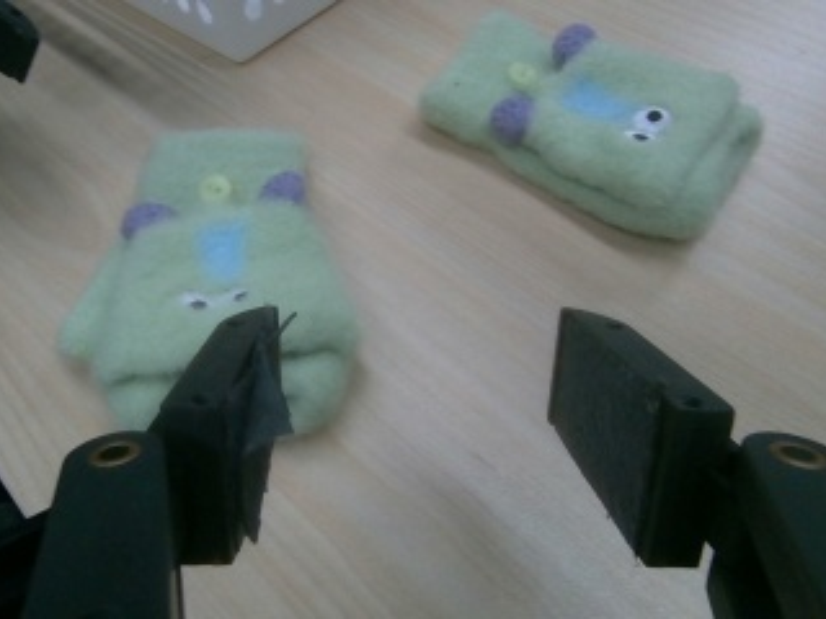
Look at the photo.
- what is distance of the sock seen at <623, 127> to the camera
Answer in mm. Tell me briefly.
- 185 mm.
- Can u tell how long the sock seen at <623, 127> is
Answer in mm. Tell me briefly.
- It measures roughly 107 mm.
